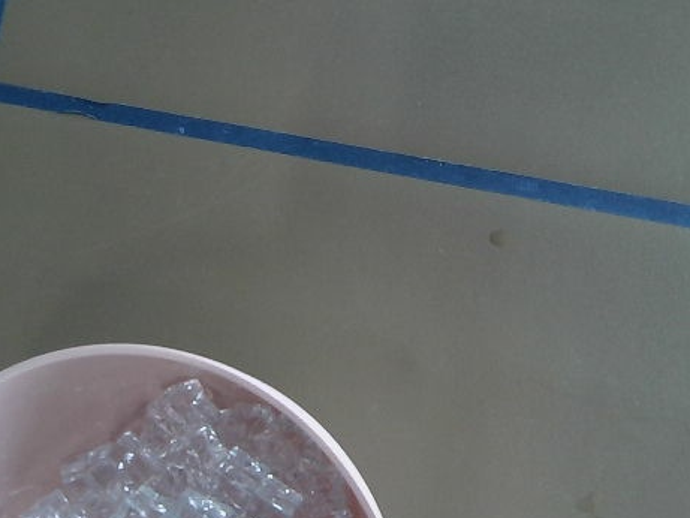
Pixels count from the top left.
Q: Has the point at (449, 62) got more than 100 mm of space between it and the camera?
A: yes
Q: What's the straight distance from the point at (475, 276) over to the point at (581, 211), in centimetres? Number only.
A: 5.6
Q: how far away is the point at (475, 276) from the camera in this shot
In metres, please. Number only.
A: 0.318
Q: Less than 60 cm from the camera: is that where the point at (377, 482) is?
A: yes
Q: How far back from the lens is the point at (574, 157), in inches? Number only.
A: 12.4
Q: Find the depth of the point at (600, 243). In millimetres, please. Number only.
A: 310
